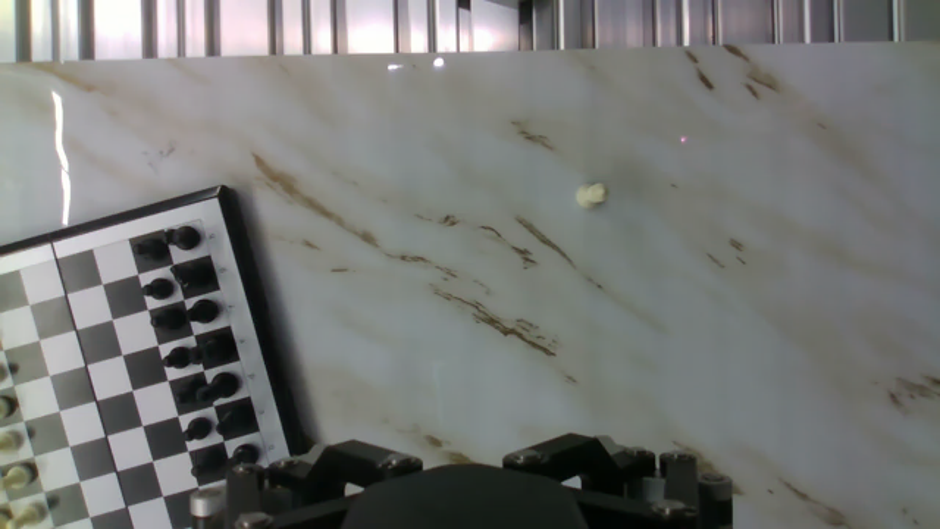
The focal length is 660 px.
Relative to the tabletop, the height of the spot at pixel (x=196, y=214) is 0.6 in.
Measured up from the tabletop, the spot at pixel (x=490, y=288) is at 0.0 in.
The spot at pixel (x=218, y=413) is 0.6 in above the tabletop.
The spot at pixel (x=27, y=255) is 0.6 in above the tabletop.
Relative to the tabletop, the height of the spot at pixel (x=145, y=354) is 0.6 in.
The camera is 16.8 in above the tabletop.
